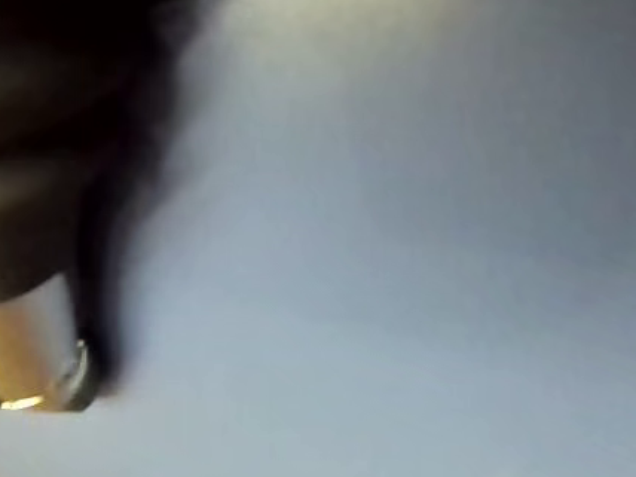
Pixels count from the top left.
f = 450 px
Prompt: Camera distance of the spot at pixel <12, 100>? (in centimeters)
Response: about 5.4 cm

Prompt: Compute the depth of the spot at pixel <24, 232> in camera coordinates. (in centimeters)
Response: about 7.0 cm

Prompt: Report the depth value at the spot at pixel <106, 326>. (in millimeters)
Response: about 147 mm

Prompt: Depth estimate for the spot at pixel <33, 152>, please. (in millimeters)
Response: about 62 mm

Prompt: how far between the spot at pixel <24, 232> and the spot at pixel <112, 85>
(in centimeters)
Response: about 2.9 cm

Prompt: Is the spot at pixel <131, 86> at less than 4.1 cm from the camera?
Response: no

